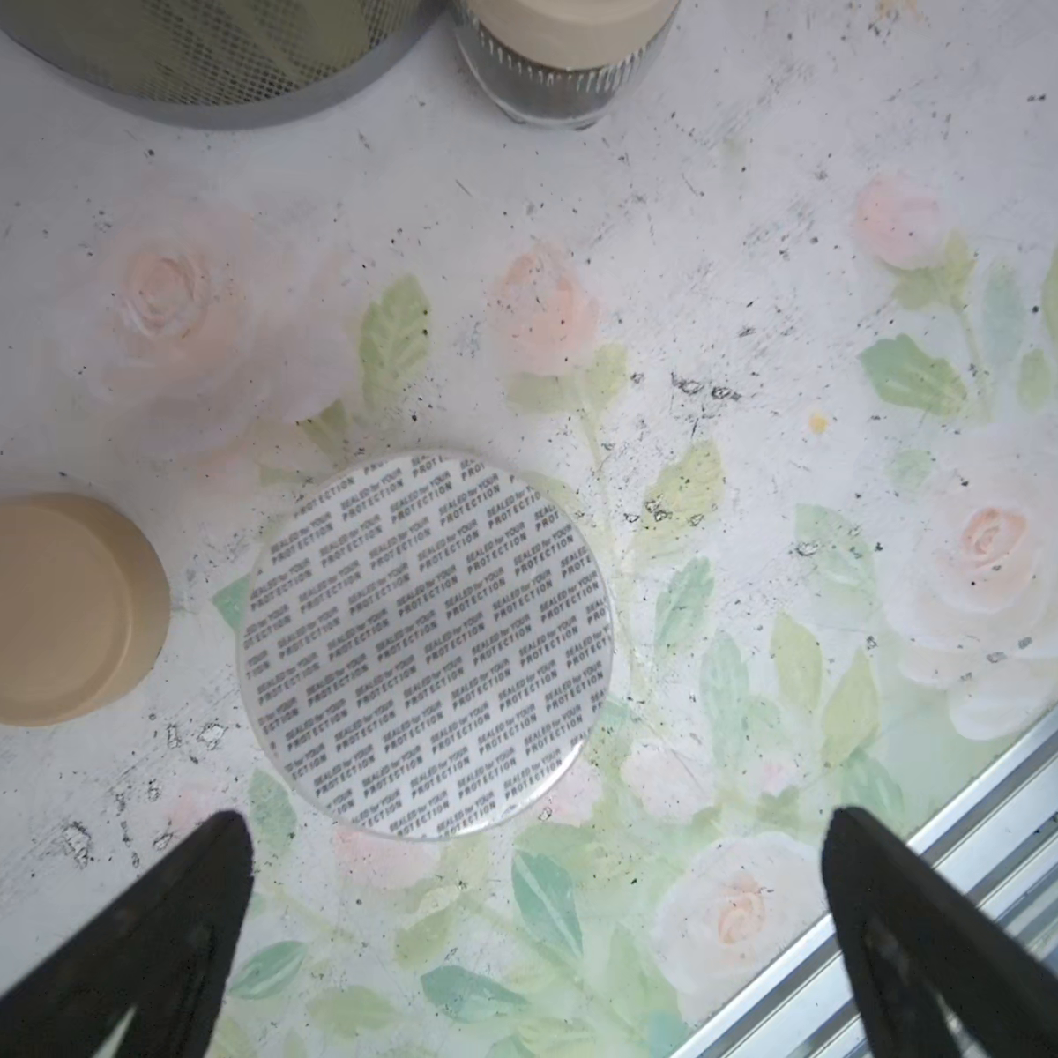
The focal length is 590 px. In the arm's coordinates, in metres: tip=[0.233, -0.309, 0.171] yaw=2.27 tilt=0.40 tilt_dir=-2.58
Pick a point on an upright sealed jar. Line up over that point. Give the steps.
Upright sealed jar: at (424, 642)
Where the gripper would land: (536, 735)
Error right in the image: about -0.024 m
Error up in the image: about 0.021 m
Image right, in the arm's axes = (cos(yaw), sin(yaw)) = (cos(2.27), sin(2.27)) = (-0.644, 0.765)
Image up, in the arm's axes = (-sin(yaw), cos(yaw)) = (-0.765, -0.644)
Move = error right * image right + error up * image up = -0.024 * (-0.644, 0.765) + 0.021 * (-0.765, -0.644) = (-0.001, -0.032) m
New position = tip + move = (0.233, -0.309) + (-0.001, -0.032) = (0.232, -0.341) m
Length of the move = sqrt((-0.001)^2 + (-0.032)^2) = 0.032 m
Already lined up (within 0.02 m)? 0.032 >= 0.02, so no
